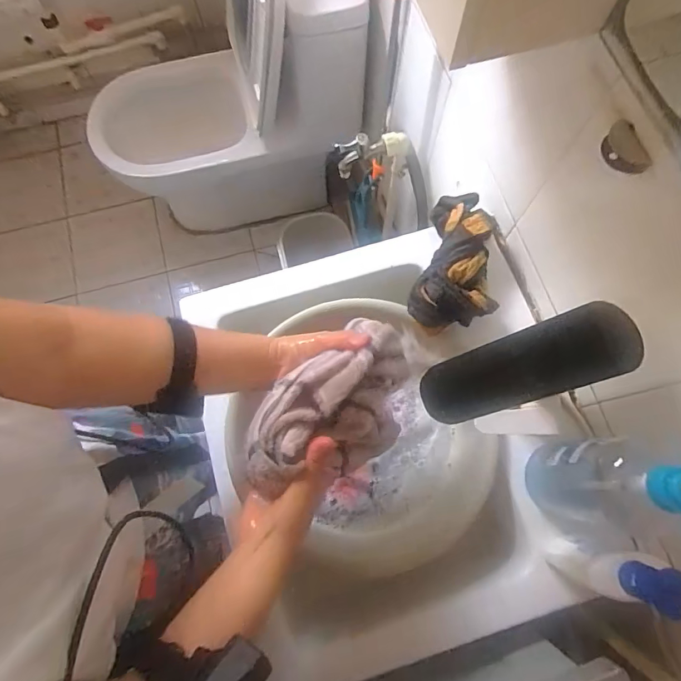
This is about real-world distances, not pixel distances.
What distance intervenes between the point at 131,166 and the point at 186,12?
624 millimetres

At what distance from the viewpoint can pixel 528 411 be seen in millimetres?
468

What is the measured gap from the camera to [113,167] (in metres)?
1.138

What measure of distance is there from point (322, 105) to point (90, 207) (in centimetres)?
96.8

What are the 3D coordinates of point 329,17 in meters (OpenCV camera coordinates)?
(-0.023, -0.642, 0.862)

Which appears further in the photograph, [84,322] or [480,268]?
[480,268]

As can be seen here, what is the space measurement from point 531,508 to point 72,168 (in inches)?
67.01

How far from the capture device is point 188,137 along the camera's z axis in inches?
49.25

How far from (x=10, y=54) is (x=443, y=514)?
1.755 m

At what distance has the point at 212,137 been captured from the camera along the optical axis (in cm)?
125.8

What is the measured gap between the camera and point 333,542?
0.581m

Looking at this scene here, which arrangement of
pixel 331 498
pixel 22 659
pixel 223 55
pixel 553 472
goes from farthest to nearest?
pixel 223 55 → pixel 331 498 → pixel 553 472 → pixel 22 659

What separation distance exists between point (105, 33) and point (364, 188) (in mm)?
1040

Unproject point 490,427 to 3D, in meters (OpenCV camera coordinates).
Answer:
(0.159, 0.092, 0.459)

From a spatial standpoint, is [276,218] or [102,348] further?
[276,218]

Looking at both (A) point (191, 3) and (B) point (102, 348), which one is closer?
(B) point (102, 348)

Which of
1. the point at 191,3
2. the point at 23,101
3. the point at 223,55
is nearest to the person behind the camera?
the point at 223,55

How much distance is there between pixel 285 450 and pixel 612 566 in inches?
12.82

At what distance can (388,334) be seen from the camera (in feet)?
1.439

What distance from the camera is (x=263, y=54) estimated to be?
91.7 cm

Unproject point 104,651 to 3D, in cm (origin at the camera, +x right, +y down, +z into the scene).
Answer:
(-15.9, 21.0, 29.3)

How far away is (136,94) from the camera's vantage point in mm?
1204

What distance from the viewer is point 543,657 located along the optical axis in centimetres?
47.7
